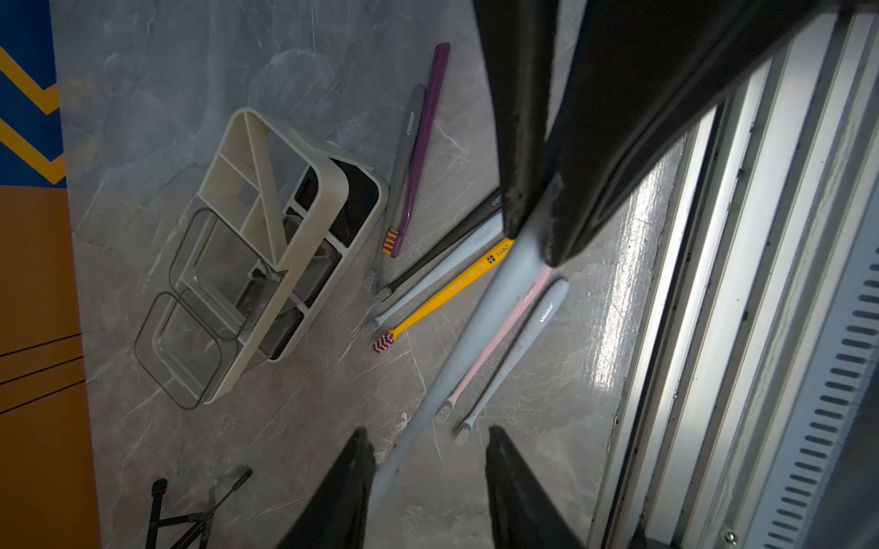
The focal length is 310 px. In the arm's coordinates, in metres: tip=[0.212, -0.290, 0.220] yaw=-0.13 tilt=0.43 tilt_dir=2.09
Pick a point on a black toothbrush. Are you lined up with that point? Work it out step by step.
Black toothbrush: at (486, 208)
Spot straight below the gripper: (442, 412)
Offset right in the image ≈ -0.003 m
Offset up in the image ≈ 0.077 m
Image right, in the arm's axes = (cos(yaw), sin(yaw)) = (cos(-0.13), sin(-0.13)) = (0.992, -0.130)
Image up, in the arm's axes = (-sin(yaw), cos(yaw)) = (0.130, 0.992)
Move = offset right × image right + offset up × image up = -0.003 × (0.992, -0.130) + 0.077 × (0.130, 0.992) = (0.007, 0.077) m
Goal = tip + move = (0.212, -0.290) + (0.007, 0.077) = (0.219, -0.213) m
Length of the move = √(0.007² + 0.077²) = 0.077 m
Lined up (within 0.02 m)? 0.077 ≥ 0.02, so no
